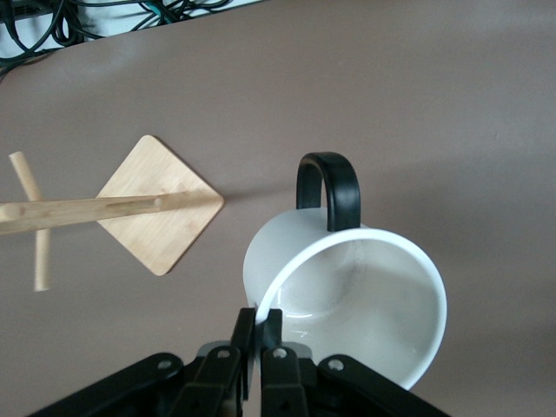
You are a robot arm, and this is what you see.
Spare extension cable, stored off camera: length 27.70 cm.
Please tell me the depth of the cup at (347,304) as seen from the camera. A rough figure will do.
roughly 22 cm
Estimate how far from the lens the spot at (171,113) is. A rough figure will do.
roughly 51 cm
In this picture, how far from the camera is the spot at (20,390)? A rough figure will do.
roughly 57 cm
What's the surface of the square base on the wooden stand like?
It's smooth, pale wood with a light grain.
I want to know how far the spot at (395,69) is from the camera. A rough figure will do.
roughly 47 cm
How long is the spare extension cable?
27.70 cm
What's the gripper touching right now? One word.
Mug
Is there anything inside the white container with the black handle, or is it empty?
It looks empty.
